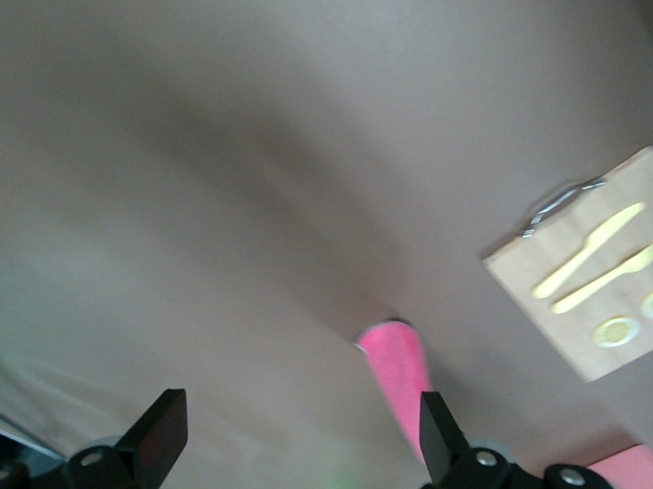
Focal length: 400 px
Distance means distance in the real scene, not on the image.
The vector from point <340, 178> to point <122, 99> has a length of 26.3 centimetres.
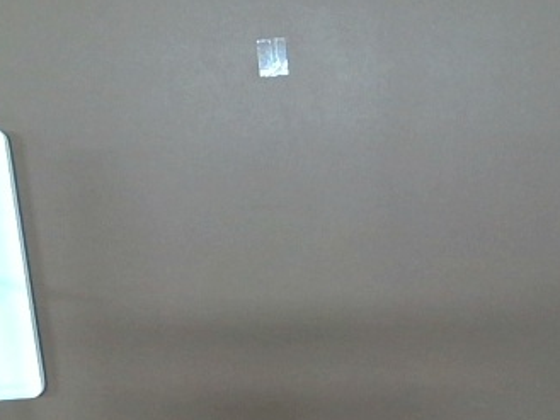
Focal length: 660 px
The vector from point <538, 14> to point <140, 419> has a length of 48.8 centimetres.
